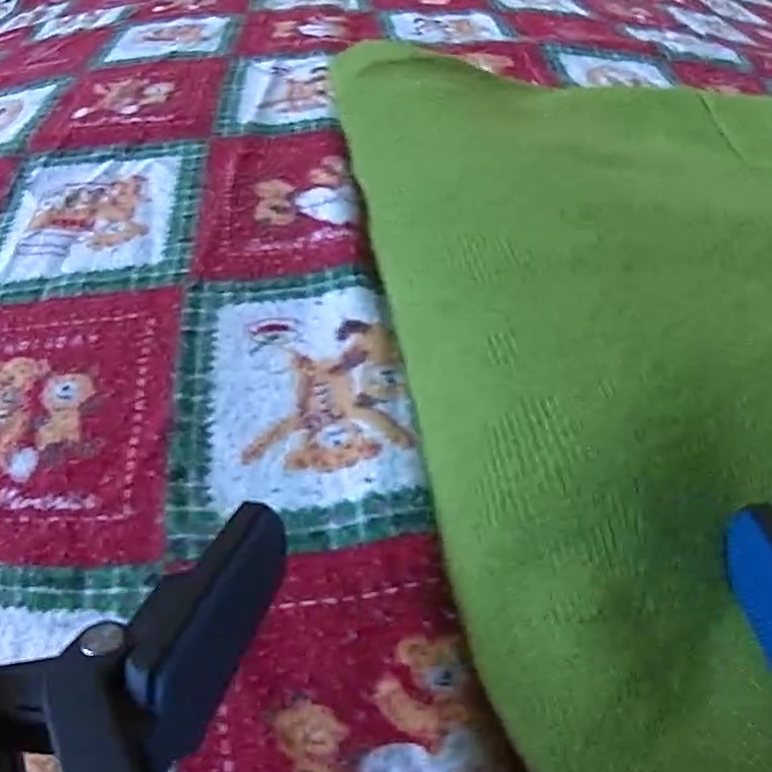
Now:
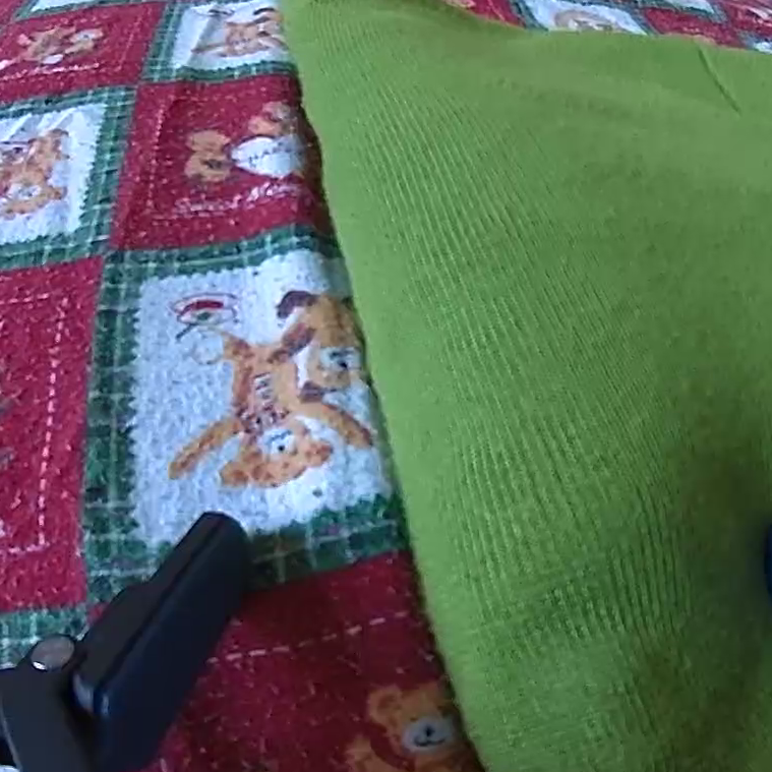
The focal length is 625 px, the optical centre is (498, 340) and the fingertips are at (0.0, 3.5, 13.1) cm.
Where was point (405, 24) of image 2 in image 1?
[438, 91]
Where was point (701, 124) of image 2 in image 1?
[697, 166]
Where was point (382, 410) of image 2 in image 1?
[419, 417]
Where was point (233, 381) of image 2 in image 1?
[297, 388]
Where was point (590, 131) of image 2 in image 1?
[596, 177]
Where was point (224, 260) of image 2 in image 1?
[290, 291]
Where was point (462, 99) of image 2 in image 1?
[485, 155]
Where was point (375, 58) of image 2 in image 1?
[410, 123]
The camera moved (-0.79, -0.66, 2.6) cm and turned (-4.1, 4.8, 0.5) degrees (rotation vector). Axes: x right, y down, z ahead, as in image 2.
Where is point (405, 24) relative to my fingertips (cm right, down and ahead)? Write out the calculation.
Match in image 1: (438, 91)
Lens distortion: too large to triangulate
Depth ≈ 18.4 cm
Right of the camera ≈ -3.0 cm
Down from the camera ≈ -10.3 cm
Offset = (right, down, depth) - fingertips = (-3.0, -10.3, 18.4) - (0.0, 3.5, 13.1) = (-3.0, -13.8, 5.3) cm
Is that point where the fingertips would close? no
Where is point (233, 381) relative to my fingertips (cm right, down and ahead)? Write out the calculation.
Match in image 1: (297, 388)
Lens distortion: large, but it mostly cancels out here
Without the rotation = (297, 388) rotated by (4.1, -4.8, -0.5) degrees = (238, 346)
Disparity in y = 346 - 381 = -35 px
Pixels from centre = 346 - 340 = 6 px
Depth = (focal length * move down - pixels from centre * move ahead) / disparity = (625 * (-0.66) - 6 * 2.6) / (-35) = (-412.5 - 15.6) / (-35) = -428.1 / (-35) = 12.2 cm
Right of the camera ≈ -5.5 cm
Down from the camera ≈ 0.9 cm
Offset = (right, down, depth) - fingertips = (-5.5, 0.9, 12.2) - (0.0, 3.5, 13.1) = (-5.5, -2.6, -0.9) cm
Is that point where the fingertips would close? no
